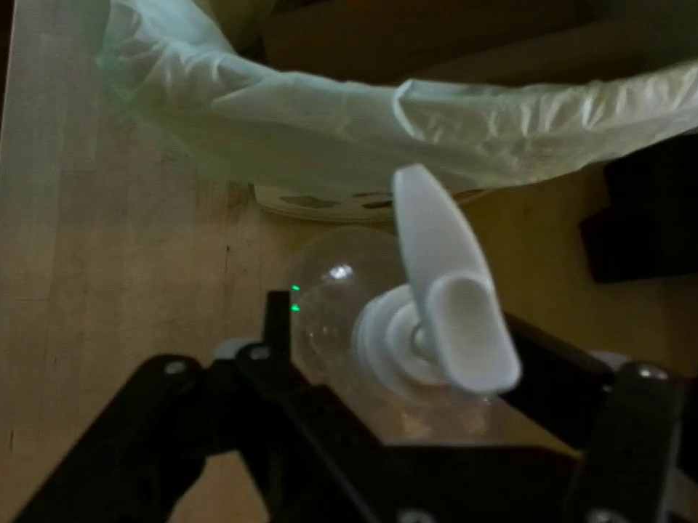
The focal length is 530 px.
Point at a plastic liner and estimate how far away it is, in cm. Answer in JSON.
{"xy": [321, 124], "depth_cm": 16.3}
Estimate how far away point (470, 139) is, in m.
0.165
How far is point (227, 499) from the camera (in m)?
0.337
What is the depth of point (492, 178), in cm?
18.4
